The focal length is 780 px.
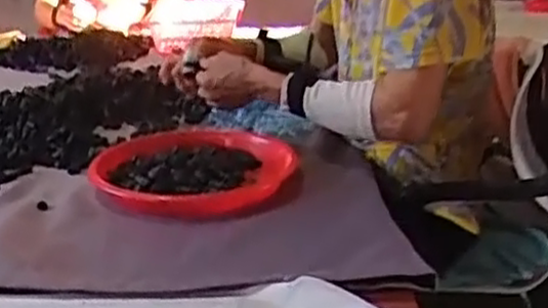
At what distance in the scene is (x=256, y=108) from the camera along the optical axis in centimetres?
94.1

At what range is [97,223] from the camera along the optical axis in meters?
0.800

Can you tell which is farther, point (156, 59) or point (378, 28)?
point (156, 59)

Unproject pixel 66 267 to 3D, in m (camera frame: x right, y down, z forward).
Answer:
(-0.191, 0.104, 0.713)

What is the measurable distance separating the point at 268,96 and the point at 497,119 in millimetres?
277

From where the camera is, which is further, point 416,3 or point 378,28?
point 378,28

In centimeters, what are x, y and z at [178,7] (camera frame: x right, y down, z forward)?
(-15.9, -24.4, 130.1)

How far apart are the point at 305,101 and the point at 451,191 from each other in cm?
19.2

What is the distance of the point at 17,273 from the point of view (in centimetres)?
70.0

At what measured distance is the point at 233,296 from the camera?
660 mm

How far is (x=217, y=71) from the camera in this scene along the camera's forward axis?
0.885m

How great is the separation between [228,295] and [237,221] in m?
0.135

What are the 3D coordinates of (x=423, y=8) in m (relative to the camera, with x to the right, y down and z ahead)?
(0.133, -0.129, 0.694)

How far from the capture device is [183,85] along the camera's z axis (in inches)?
36.83

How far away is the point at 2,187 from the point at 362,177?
0.406m

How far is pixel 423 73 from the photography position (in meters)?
0.745

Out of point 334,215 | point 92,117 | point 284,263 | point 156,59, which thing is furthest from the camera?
point 156,59

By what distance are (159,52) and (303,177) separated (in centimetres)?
49.7

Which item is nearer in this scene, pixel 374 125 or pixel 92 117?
pixel 374 125

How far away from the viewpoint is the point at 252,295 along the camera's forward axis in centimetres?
65.9

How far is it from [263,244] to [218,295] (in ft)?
0.281

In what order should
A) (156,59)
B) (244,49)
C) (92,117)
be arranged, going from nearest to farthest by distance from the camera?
(244,49) → (92,117) → (156,59)

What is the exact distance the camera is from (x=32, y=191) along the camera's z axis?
873 mm
